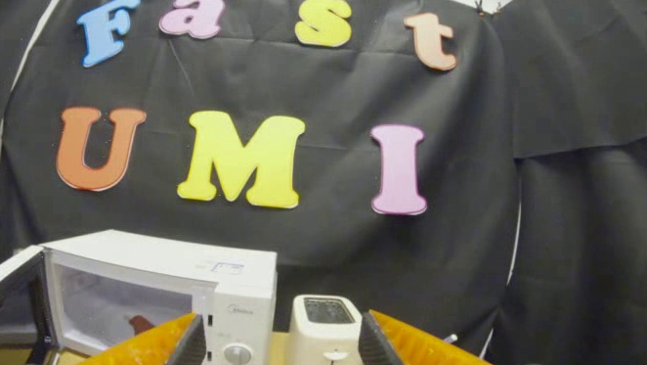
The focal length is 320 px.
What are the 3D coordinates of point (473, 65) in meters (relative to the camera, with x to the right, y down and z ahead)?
(0.580, -0.496, 1.008)

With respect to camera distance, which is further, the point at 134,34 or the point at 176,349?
the point at 134,34

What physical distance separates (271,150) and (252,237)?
0.290 meters

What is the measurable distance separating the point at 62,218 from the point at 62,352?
1.933 feet

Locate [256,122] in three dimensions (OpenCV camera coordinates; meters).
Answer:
(-0.196, -0.204, 0.906)

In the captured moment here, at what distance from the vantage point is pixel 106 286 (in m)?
0.565

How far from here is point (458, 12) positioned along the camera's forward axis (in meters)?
1.067

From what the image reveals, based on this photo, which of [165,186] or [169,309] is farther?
[165,186]

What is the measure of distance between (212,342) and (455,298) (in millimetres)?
818

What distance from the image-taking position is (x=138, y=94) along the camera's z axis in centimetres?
83.5

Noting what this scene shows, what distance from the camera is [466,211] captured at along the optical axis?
0.933m

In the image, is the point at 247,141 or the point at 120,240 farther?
the point at 247,141

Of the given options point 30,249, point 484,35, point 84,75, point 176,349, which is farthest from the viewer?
point 484,35

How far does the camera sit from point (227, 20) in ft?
3.047

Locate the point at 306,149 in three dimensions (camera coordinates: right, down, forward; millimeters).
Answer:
(-49, -110, 913)

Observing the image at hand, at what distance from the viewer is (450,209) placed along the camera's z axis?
0.930 metres

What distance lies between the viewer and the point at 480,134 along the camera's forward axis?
98.0cm

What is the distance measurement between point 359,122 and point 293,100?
215mm

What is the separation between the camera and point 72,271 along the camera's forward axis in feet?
1.462

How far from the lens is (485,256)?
3.026 ft

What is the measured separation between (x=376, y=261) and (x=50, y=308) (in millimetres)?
832

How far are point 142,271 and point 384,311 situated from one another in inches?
28.98

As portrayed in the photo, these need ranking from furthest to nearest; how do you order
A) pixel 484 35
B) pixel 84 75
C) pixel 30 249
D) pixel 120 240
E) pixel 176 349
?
pixel 484 35
pixel 84 75
pixel 120 240
pixel 30 249
pixel 176 349
